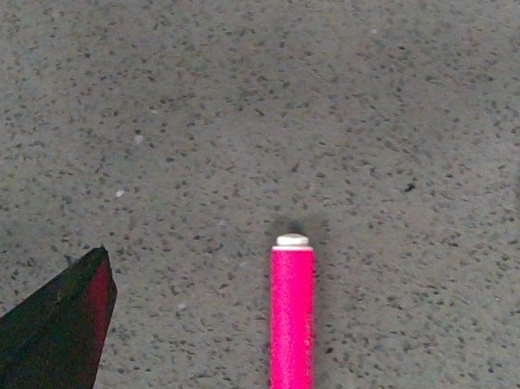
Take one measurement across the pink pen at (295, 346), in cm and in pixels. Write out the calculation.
Real span ≈ 1.6 cm
Opposite edges: (269, 346), (312, 347)
Apparent span = √((312 - 269)² + (347 - 346)²) = 43 px
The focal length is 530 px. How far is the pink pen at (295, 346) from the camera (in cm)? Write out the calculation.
Depth = focal length × real span / apparent span = 530 × 1.6 / 43 = 19.7 cm
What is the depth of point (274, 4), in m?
0.233
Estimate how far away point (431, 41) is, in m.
0.224
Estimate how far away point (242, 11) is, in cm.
23.3
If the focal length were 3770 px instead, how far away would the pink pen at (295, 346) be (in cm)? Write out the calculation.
Depth = focal length × real span / apparent span = 3770 × 1.6 / 43 = 140.3 cm
